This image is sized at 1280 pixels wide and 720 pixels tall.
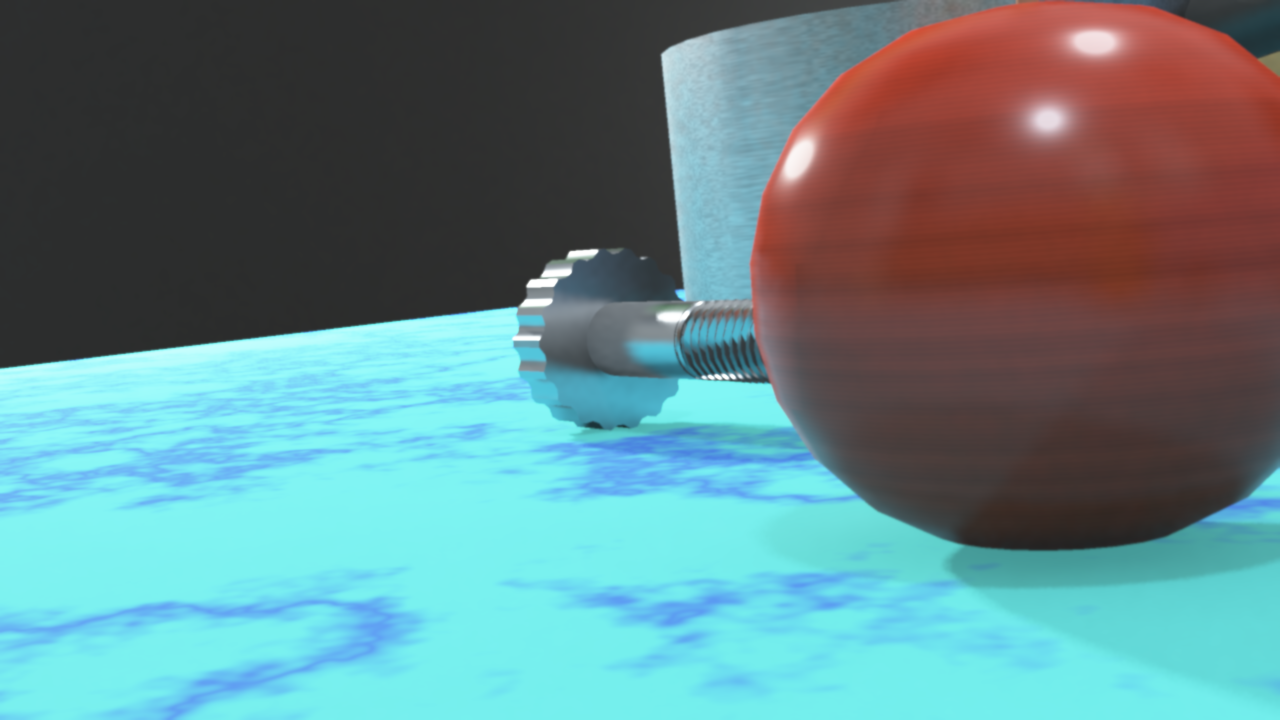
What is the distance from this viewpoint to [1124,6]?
0.169 m

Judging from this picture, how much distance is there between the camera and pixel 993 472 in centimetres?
16.1

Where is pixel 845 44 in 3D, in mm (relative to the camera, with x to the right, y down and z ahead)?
(53, -81, 406)

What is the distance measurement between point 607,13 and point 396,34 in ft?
1.561

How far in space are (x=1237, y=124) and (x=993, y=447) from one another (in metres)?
0.040

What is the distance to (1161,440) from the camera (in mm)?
156

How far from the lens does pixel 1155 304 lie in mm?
151

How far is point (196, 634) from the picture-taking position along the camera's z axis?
171mm

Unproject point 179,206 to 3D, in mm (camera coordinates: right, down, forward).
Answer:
(-1036, -345, 3564)

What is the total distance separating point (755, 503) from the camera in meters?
0.230

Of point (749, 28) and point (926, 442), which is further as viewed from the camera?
point (749, 28)

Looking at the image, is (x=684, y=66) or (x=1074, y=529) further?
(x=684, y=66)

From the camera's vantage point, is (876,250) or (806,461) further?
(806,461)

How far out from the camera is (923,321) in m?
0.157

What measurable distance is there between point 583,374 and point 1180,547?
167 mm

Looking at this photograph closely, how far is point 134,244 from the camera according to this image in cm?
361.2

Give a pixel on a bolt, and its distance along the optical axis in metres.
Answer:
(625, 339), 0.316 metres

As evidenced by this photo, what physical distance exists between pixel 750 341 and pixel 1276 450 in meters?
0.128
